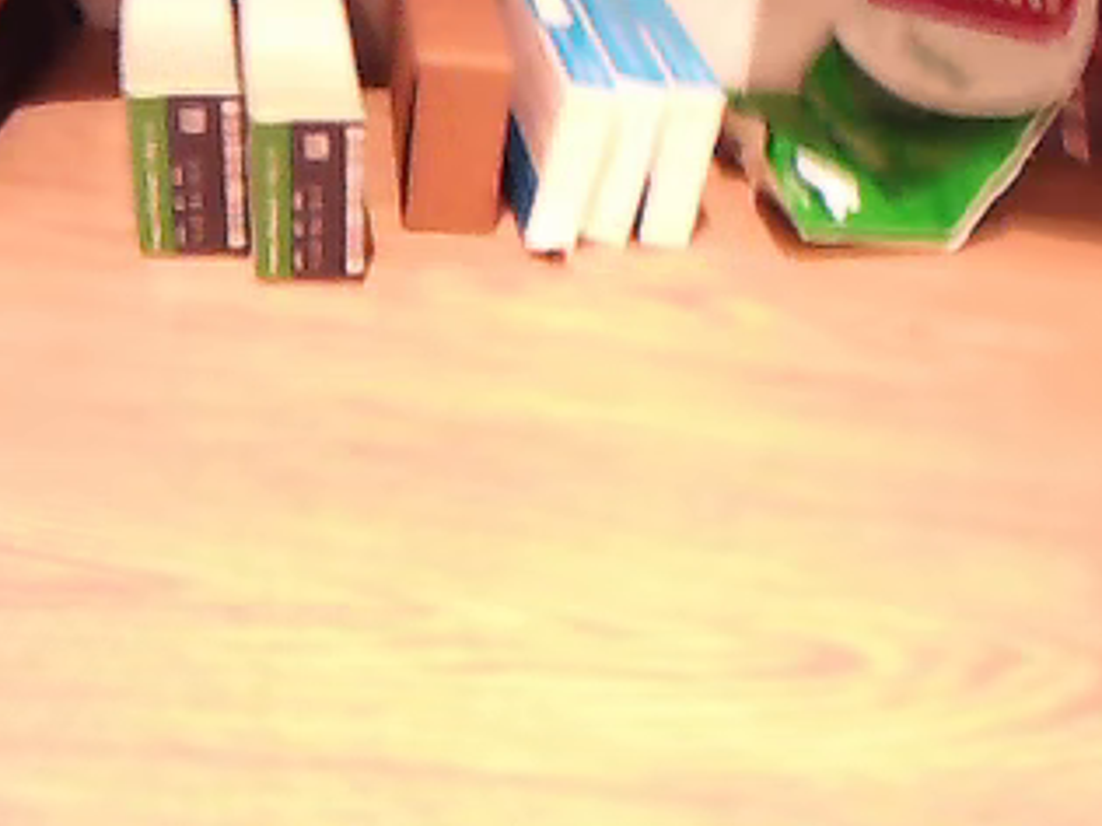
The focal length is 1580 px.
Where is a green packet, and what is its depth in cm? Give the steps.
Location: (890, 148)
Edges: (762, 123), (999, 196)
Apparent size = sqrt((999 - 762)^2 + (196 - 123)^2) = 248 px
Real size: about 8.6 cm
Distance = focal length * real size / apparent size = 1580 * 8.6 / 248 = 54.8 cm
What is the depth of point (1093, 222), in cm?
55.6
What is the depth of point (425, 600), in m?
0.346
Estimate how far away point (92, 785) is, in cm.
29.2
